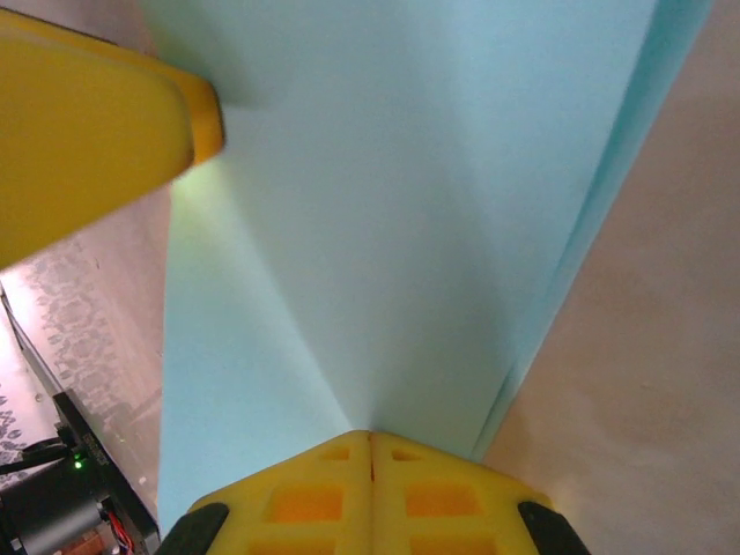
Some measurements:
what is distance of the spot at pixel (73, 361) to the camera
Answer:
Around 33.2 cm
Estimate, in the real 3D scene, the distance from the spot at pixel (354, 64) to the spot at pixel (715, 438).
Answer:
Around 6.4 cm
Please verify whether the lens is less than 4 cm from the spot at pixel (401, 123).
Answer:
No
